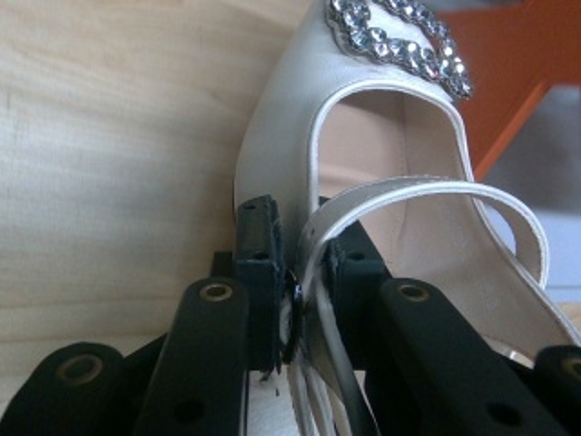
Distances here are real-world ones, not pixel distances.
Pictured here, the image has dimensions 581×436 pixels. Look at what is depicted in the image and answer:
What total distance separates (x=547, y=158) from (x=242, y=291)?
0.314 metres

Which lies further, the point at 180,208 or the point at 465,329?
the point at 180,208

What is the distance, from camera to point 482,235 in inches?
6.20

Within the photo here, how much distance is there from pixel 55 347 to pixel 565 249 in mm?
316

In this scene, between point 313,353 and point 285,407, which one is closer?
point 313,353

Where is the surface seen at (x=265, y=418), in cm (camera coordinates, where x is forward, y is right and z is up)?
(16.0, -1.0, -8.2)

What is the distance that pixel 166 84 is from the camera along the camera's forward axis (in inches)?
7.00

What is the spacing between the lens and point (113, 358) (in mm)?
58

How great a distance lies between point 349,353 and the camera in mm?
83

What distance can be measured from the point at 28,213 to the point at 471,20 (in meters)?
0.212

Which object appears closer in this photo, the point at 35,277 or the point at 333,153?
the point at 35,277

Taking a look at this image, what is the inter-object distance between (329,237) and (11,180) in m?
0.122

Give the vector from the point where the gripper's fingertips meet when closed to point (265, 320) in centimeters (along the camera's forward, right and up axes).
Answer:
(-3.5, -0.4, -1.3)

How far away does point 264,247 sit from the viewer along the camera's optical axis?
0.272 feet

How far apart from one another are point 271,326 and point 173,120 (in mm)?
126

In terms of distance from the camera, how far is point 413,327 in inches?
2.57

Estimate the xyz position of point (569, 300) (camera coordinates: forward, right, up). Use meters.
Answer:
(0.277, 0.183, -0.055)

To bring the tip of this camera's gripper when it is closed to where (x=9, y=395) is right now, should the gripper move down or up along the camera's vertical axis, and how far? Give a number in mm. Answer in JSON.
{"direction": "down", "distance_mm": 50}

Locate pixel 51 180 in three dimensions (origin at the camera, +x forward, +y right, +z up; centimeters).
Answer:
(14.3, -9.2, 1.4)

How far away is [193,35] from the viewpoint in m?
0.192

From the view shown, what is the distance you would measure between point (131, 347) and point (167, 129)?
3.67 inches

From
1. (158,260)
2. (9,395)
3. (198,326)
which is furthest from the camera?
(158,260)

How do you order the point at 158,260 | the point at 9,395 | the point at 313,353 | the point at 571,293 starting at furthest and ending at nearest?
the point at 571,293 > the point at 158,260 > the point at 9,395 > the point at 313,353

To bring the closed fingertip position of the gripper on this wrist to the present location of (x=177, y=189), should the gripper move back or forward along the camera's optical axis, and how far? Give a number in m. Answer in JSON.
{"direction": "forward", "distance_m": 0.054}

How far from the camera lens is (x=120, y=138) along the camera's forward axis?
161mm

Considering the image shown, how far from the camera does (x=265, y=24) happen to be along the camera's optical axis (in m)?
0.218

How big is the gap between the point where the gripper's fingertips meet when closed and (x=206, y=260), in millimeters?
64
